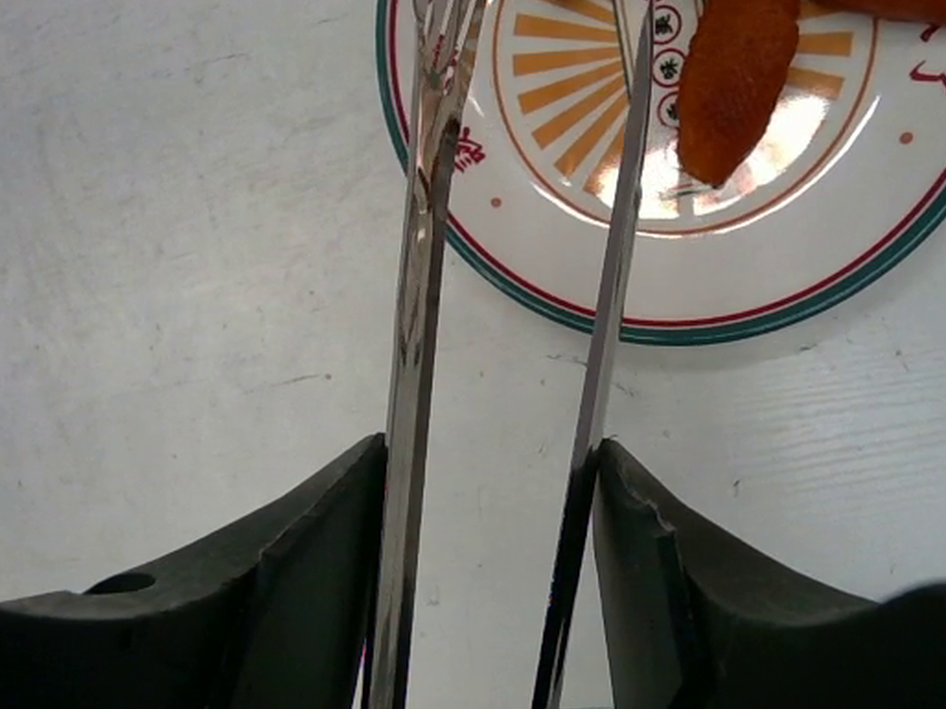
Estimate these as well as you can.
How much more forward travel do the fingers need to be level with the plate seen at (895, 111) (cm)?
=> approximately 12.1 cm
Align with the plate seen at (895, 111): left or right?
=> right
